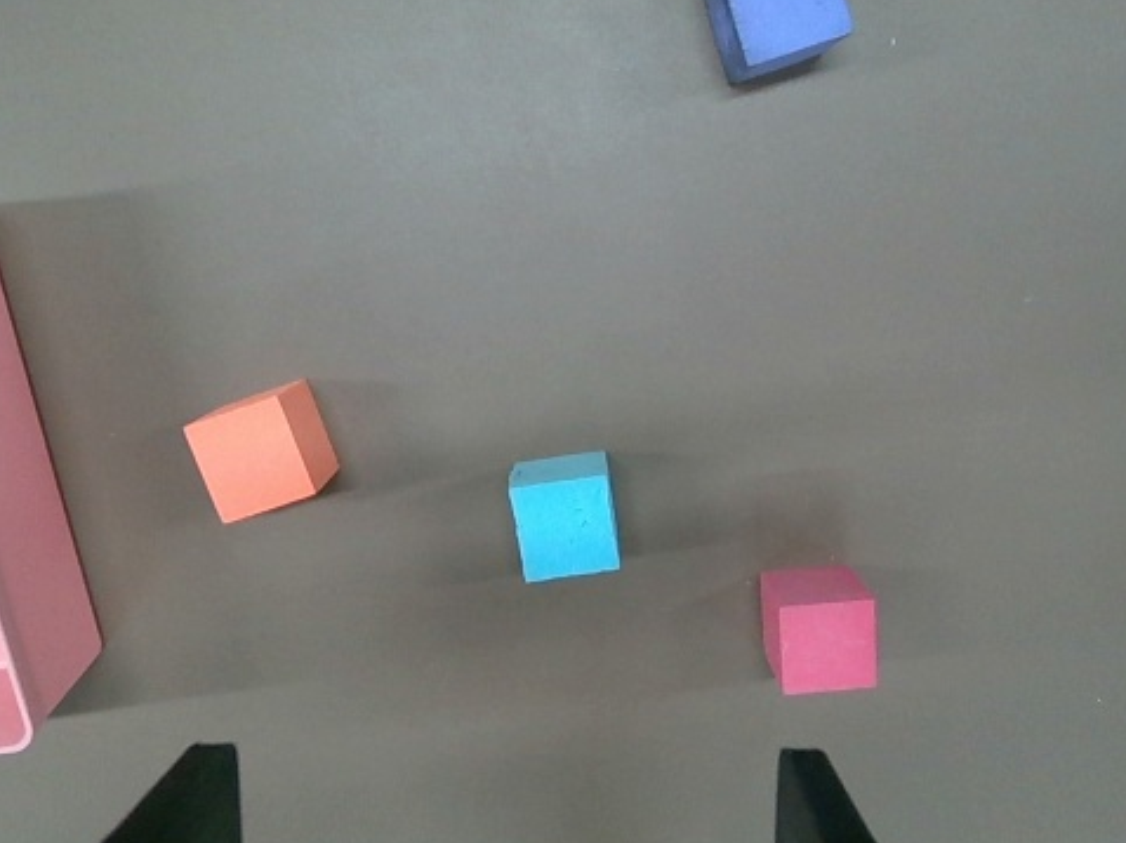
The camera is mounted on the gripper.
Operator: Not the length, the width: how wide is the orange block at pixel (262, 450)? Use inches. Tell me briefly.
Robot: The breadth of the orange block at pixel (262, 450) is about 3.0 inches.
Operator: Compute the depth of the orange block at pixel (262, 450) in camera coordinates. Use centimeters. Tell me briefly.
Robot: The distance from the camera to the orange block at pixel (262, 450) is 52.7 centimeters.
